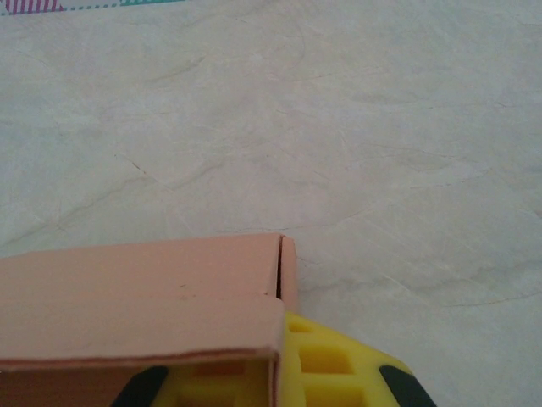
Tell me the distance from the viewpoint to point <193, 228>. Use meters. Answer: 0.218
Okay, point <414, 245> versus point <41, 192>: which one's closer to the camera? Answer: point <414, 245>
From where this photo was taken, how far away is point <502, 57>, in meters? Answer: 0.270
